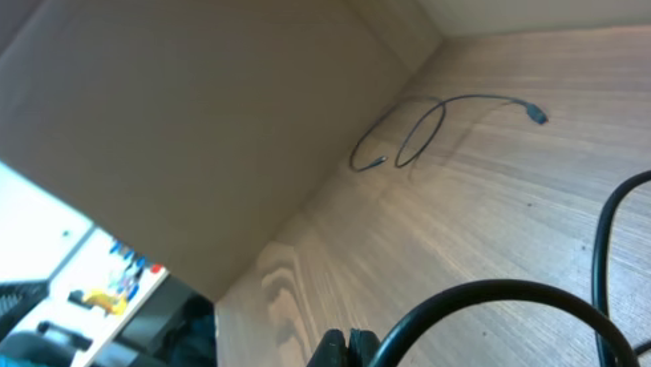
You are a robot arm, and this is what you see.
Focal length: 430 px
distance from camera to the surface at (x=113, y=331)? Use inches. 80 in
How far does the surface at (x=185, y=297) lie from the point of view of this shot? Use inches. 90 in
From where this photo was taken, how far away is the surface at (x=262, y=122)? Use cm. 91 cm
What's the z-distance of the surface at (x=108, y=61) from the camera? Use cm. 84 cm
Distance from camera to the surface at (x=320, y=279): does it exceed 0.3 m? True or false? True
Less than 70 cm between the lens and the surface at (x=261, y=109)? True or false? False
